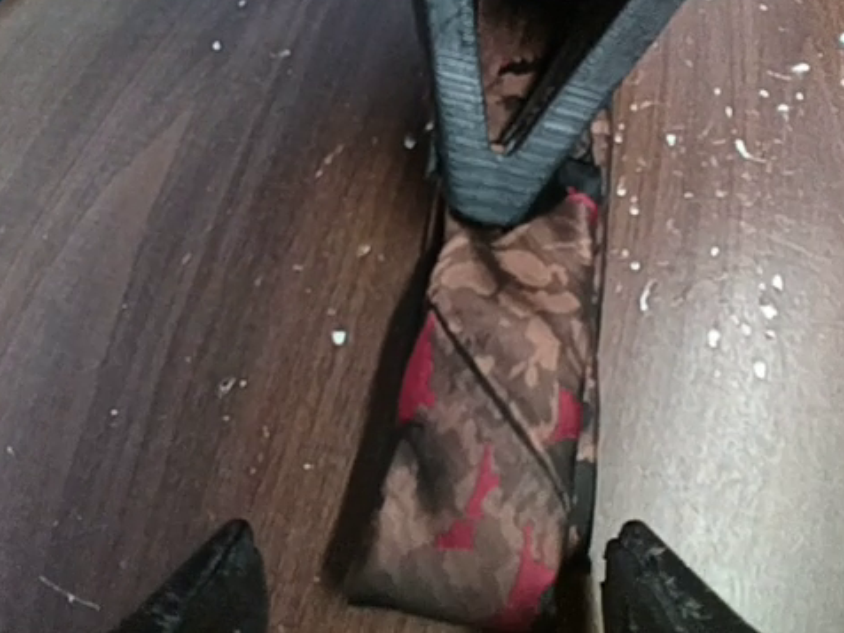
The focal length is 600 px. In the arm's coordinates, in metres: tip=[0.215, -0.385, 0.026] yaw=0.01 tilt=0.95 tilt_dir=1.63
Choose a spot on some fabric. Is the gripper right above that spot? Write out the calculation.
Fabric: at (486, 507)
Spot straight below the gripper: (434, 556)
Error right in the image ≈ 0.009 m
Error up in the image ≈ 0.008 m
Image right, in the arm's axes = (cos(yaw), sin(yaw)) = (cos(0.01), sin(0.01)) = (1.000, 0.010)
Image up, in the arm's axes = (-sin(yaw), cos(yaw)) = (-0.010, 1.000)
Move = error right × image right + error up × image up = 0.009 × (1.000, 0.010) + 0.008 × (-0.010, 1.000) = (0.009, 0.008) m
Target = tip + move = (0.215, -0.385) + (0.009, 0.008) = (0.224, -0.377) m
Length of the move = √(0.009² + 0.008²) = 0.012 m
Lined up (within 0.02 m)? 0.012 < 0.02, so yes
